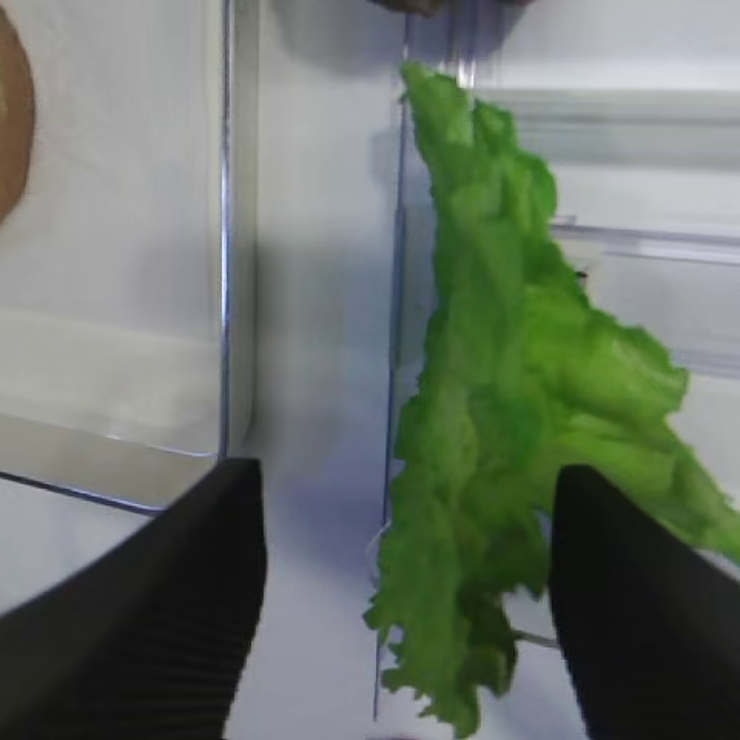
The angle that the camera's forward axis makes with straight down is 28 deg.
